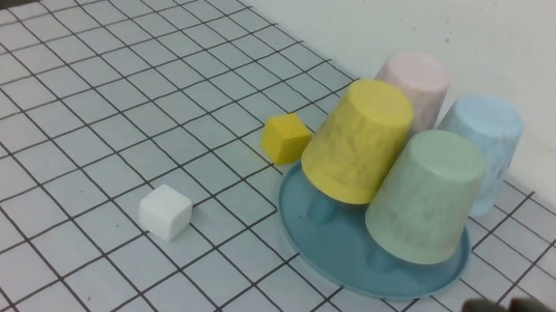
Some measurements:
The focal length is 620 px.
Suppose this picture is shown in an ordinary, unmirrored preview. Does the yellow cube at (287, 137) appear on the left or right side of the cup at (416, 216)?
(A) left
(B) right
A
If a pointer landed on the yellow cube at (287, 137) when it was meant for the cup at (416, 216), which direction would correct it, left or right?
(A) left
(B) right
B
